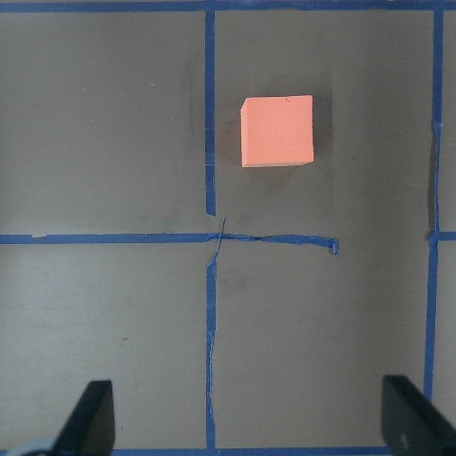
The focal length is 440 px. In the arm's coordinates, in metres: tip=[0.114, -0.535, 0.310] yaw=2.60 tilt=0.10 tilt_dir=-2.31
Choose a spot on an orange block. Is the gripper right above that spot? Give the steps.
Orange block: pixel (276, 123)
Where the gripper would land: (220, 280)
Gap right in the image ≈ 0.054 m
Gap up in the image ≈ 0.151 m
Image right, in the arm's axes = (cos(yaw), sin(yaw)) = (cos(2.60), sin(2.60)) = (-0.857, 0.516)
Image up, in the arm's axes = (-sin(yaw), cos(yaw)) = (-0.516, -0.857)
Move = gap right · image right + gap up · image up = 0.054 · (-0.857, 0.516) + 0.151 · (-0.516, -0.857) = (-0.124, -0.102) m
Goal = tip + move = (0.114, -0.535) + (-0.124, -0.102) = (-0.010, -0.637) m
Distance to move = √((-0.124)² + (-0.102)²) = 0.161 m
Lined up (within 0.02 m)? 0.161 ≥ 0.02, so no
